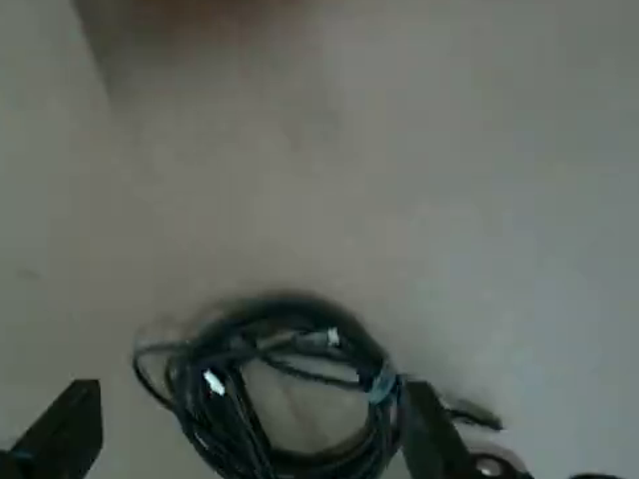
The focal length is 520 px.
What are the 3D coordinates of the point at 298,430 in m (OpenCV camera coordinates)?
(-0.014, 0.127, 0.344)

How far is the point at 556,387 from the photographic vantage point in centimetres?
32.4

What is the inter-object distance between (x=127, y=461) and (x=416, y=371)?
21.2 centimetres

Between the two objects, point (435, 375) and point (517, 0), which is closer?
point (517, 0)

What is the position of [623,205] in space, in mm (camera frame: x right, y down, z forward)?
(170, -19, 298)

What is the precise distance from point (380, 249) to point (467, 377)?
0.320 ft

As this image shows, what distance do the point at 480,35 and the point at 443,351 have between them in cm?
18.6

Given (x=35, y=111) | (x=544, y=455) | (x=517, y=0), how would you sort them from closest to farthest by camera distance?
(x=517, y=0)
(x=35, y=111)
(x=544, y=455)

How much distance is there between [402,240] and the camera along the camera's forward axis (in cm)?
31.2

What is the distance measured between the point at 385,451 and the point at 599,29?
27.5cm

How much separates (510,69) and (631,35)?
0.206ft

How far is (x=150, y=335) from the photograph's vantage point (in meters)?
0.34

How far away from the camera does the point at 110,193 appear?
317 millimetres

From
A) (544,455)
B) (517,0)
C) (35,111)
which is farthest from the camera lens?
(544,455)

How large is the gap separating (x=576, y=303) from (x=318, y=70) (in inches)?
8.00

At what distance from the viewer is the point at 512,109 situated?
0.955ft

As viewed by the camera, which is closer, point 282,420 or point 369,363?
point 369,363

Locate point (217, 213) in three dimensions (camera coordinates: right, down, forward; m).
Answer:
(-0.064, -0.016, 0.316)

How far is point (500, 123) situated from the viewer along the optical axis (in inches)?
11.54

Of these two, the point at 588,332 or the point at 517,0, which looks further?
the point at 588,332

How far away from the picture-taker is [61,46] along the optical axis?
0.983 feet

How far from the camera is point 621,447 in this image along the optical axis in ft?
1.08

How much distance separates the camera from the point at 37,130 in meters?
0.31
